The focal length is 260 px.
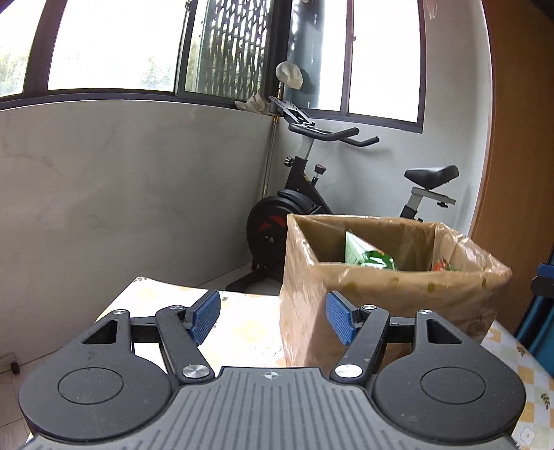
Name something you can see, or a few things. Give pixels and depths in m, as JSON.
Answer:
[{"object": "box", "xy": [391, 294], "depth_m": 0.200}, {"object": "exercise bike", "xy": [312, 194], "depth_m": 1.301}, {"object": "desk", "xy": [242, 329], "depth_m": 0.463}]

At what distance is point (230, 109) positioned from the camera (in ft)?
4.301

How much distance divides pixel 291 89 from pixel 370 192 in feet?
3.124

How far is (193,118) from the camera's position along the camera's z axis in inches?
45.06

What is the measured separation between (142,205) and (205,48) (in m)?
1.054

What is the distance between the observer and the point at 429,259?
41.9 centimetres

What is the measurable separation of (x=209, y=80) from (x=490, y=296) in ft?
5.498

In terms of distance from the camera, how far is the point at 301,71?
1610 mm

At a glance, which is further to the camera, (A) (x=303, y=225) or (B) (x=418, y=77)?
(B) (x=418, y=77)

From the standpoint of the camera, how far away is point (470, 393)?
41mm

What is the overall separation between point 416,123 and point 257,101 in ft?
3.203

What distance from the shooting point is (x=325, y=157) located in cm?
151.0

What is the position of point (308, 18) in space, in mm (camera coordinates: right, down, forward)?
(252, -1641, 1460)

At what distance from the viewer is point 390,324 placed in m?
0.094

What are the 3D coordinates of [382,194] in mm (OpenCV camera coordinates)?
(587, -221, 1341)

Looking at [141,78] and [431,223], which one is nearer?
[431,223]

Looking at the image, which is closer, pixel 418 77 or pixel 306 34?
pixel 418 77

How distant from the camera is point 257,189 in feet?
5.603
